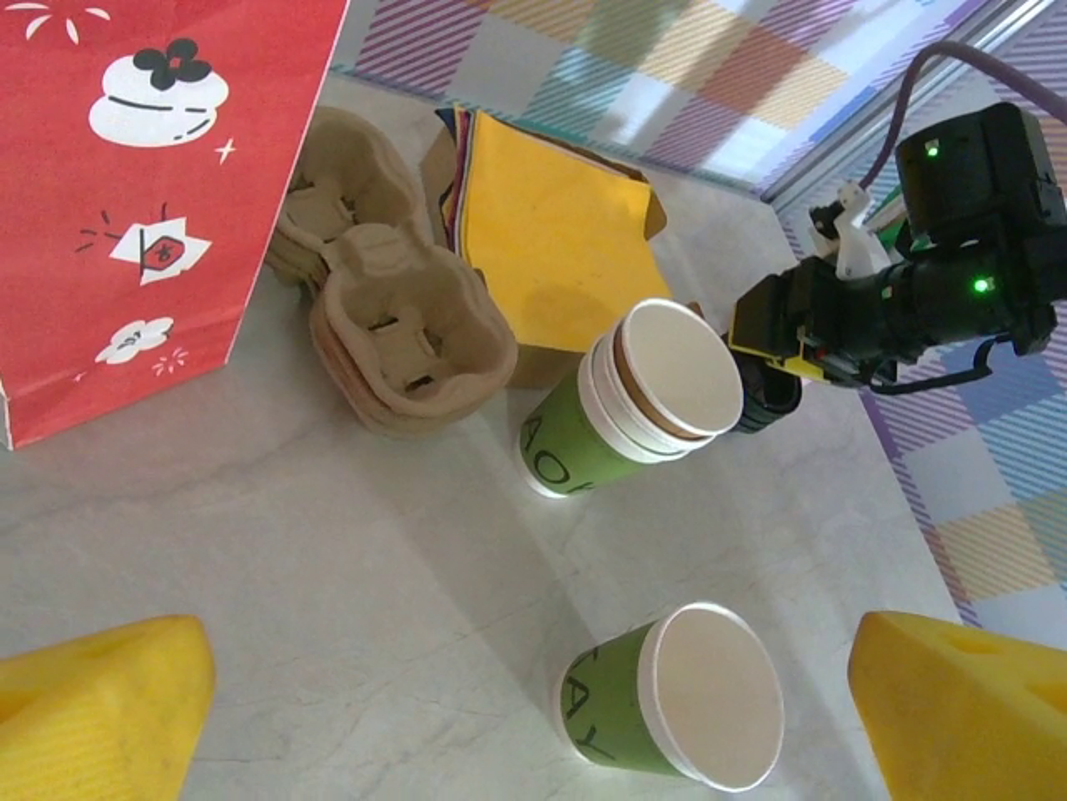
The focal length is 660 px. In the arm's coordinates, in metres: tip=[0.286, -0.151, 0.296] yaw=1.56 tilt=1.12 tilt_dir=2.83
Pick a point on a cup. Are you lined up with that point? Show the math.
Cup: at (676, 696)
Going straight down, the gripper lands at: (197, 772)
Error right in the image ≈ 0.238 m
Error up in the image ≈ 0.043 m
Image right, in the arm's axes = (cos(yaw), sin(yaw)) = (cos(1.56), sin(1.56)) = (0.011, 1.000)
Image up, in the arm's axes = (-sin(yaw), cos(yaw)) = (-1.000, 0.011)
Move = error right × image right + error up × image up = 0.238 × (0.011, 1.000) + 0.043 × (-1.000, 0.011) = (-0.040, 0.238) m
New position = tip + move = (0.286, -0.151) + (-0.040, 0.238) = (0.246, 0.087) m
Length of the move = √((-0.040)² + 0.238²) = 0.241 m
Lined up (within 0.02 m)? 0.241 ≥ 0.02, so no
